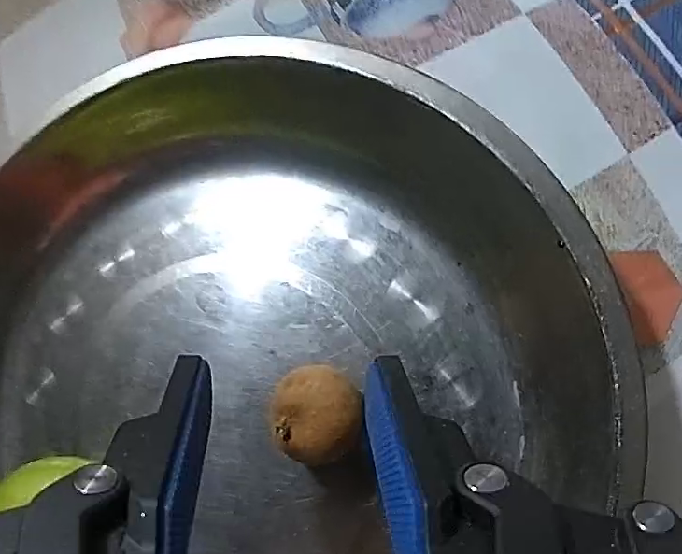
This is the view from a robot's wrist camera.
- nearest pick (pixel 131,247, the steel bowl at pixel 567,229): steel bowl at pixel 567,229
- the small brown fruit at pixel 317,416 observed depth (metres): 0.144
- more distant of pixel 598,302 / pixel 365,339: pixel 365,339
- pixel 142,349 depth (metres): 0.182
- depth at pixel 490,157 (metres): 0.140
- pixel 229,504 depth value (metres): 0.167
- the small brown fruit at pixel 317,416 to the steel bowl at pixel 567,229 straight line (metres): 0.078
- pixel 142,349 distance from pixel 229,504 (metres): 0.059
